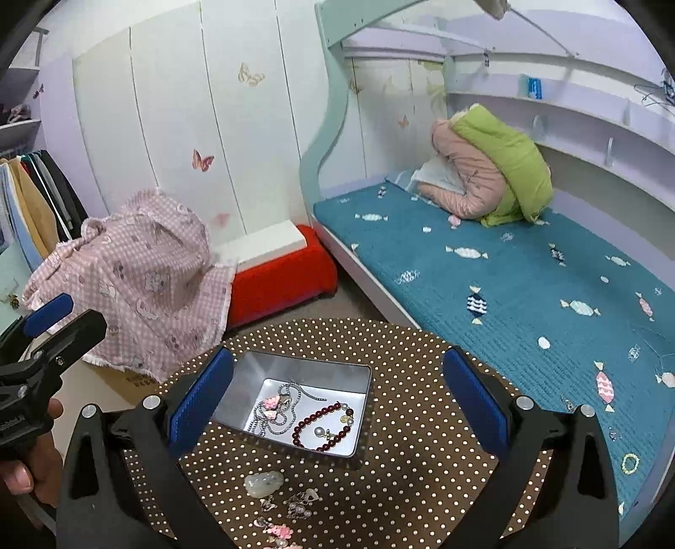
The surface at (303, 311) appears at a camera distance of 55.5 in.
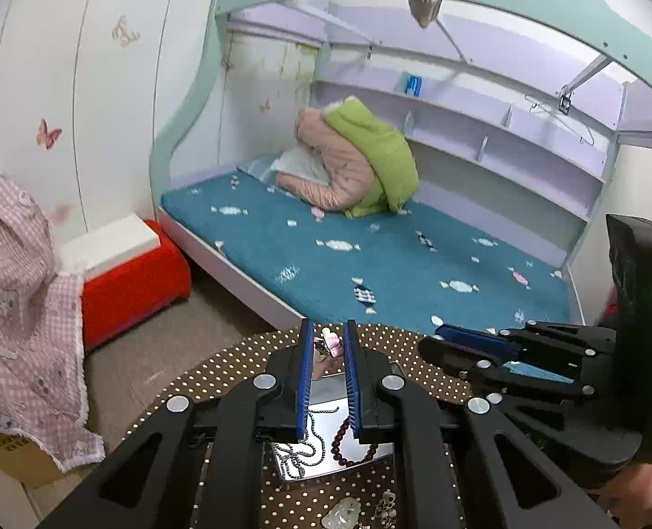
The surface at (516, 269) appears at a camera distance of 46.5 in.
